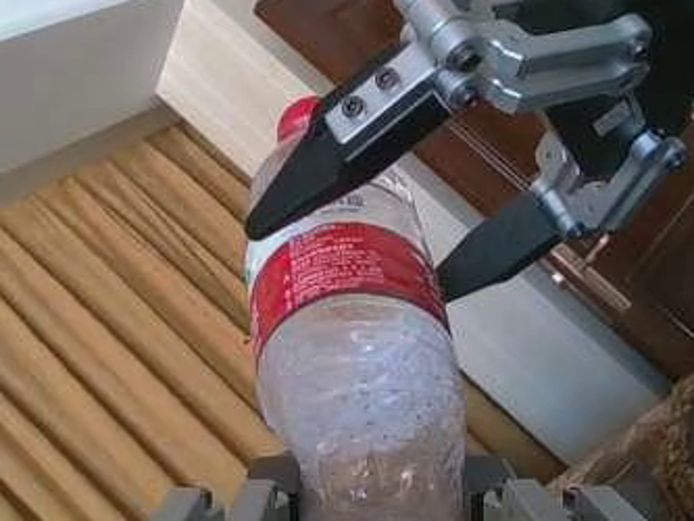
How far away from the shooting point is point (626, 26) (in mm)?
188

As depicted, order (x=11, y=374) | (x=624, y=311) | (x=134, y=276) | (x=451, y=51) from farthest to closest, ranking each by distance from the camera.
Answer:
(x=134, y=276), (x=11, y=374), (x=624, y=311), (x=451, y=51)

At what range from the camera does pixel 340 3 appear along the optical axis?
2280 mm

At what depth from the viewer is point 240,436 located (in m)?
2.470

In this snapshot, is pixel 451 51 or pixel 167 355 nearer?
pixel 451 51

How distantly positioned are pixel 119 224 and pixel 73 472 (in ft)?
2.991

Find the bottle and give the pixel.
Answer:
[355, 340]

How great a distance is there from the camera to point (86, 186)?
2.828m

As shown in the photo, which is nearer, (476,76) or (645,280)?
(476,76)

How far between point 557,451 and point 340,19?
1.357 metres

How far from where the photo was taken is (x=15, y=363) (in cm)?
232.8

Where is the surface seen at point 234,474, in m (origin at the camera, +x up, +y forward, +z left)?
(-0.615, 2.342, 0.324)

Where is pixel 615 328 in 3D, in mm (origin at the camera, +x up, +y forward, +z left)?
(-168, 2030, -663)

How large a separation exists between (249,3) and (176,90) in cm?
37.7

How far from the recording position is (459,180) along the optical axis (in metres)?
2.114

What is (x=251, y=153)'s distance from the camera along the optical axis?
2.499m

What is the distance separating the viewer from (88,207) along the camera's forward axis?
109.37 inches

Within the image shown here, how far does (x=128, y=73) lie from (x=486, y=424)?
160.4 cm
